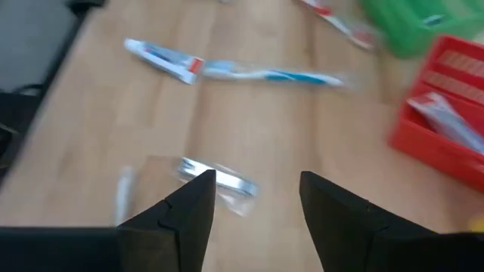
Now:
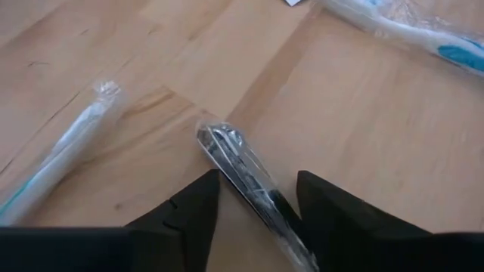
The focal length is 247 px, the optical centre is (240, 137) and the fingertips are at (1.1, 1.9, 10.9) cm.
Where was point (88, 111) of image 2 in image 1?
[124, 183]
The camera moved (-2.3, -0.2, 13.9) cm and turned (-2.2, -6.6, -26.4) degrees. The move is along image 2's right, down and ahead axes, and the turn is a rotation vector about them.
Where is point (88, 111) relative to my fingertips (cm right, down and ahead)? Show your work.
Same point in image 1: (124, 183)
Lens distortion: small
With the camera's turn undone = (124, 183) rotated by (2.2, 6.6, 26.4) degrees = (151, 124)
Shift in x = 151 - 88 = 63 px
Pixels from centre = 151 - 240 = -89 px
Depth = (focal length × move right - pixels from centre × move ahead) / shift = (247 × (-2.3) - (-89) × 13.9) / 63 = (-568.1 - (-1237.1)) / 63 = 669 / 63 = 10.6 cm
Right of the camera = (x - centre x) × depth / focal length = (88 - 240) × 10.6 / 247 = -6.5 cm
Down from the camera = (y - centre y) × depth / focal length = (111 - 137) × 10.6 / 247 = -1.1 cm
Offset = (right, down, depth) - fingertips = (-6.5, -1.1, 10.6) - (1.1, 1.9, 10.9) = (-7.6, -3.0, -0.3) cm
Between the fingers? no
